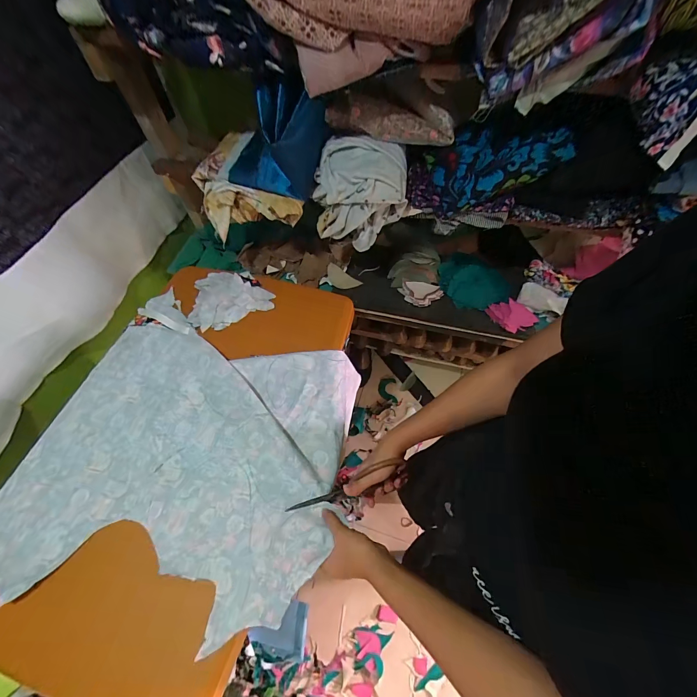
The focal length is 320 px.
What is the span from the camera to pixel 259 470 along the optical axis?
20.89 inches

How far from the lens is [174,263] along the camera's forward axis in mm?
969

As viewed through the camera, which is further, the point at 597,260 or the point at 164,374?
the point at 597,260

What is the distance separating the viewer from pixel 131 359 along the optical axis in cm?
65.8

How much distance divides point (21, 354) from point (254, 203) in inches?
25.57

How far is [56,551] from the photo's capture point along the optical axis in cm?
48.9

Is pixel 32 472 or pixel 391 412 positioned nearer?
pixel 32 472

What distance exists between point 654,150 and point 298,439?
0.701 meters

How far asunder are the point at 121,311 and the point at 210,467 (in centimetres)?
66.0

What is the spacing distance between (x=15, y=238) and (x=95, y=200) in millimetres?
222

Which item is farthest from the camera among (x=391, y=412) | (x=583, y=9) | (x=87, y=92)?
(x=391, y=412)

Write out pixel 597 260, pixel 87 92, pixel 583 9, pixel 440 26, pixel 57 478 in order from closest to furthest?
pixel 583 9
pixel 440 26
pixel 57 478
pixel 87 92
pixel 597 260

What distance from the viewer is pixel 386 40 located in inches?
19.04

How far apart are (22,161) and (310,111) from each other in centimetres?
58.5

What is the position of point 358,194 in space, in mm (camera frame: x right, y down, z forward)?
(21, -302, 621)

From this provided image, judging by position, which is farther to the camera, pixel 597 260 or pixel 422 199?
pixel 597 260

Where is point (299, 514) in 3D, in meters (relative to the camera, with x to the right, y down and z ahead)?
(-0.075, 0.254, 0.484)

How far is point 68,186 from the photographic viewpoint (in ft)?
2.327

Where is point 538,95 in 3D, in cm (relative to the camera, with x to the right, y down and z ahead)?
(28.6, -38.1, 47.6)

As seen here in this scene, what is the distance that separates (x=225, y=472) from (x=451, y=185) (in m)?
0.669

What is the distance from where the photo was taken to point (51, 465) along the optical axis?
56.3cm

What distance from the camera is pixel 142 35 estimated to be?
20.50 inches

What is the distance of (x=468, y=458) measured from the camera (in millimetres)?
414
